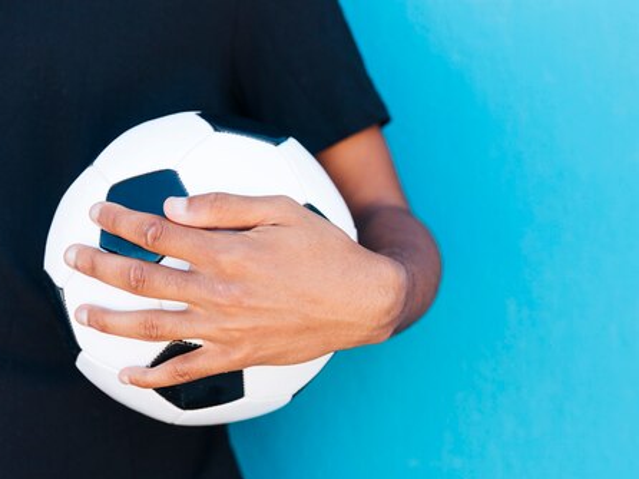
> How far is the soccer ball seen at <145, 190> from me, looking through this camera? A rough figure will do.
About 909 mm.
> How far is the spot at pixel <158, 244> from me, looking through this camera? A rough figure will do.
About 860 mm.
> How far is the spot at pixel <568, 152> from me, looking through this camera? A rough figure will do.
About 1200 mm.
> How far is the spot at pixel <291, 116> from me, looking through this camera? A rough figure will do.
About 1085 mm.
